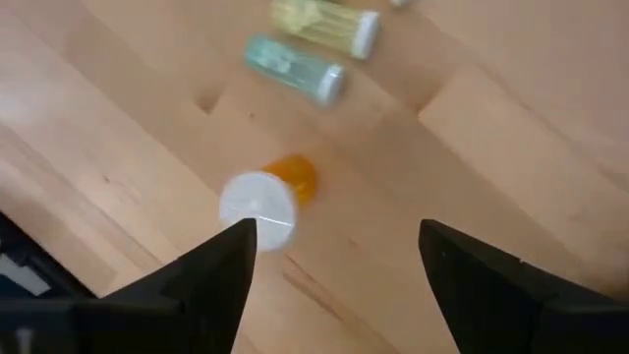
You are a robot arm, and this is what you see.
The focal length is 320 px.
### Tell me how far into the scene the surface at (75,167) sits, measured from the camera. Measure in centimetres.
27.7

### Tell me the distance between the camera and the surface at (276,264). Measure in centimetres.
24.6

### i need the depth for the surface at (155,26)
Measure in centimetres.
22.5

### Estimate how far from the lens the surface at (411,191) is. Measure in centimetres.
20.6

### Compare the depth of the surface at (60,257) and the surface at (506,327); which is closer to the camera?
surface at (506,327)

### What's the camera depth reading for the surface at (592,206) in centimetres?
18.1

